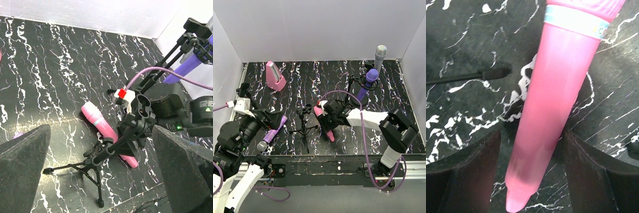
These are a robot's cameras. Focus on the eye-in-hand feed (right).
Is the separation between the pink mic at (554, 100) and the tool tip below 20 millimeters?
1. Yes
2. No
2.
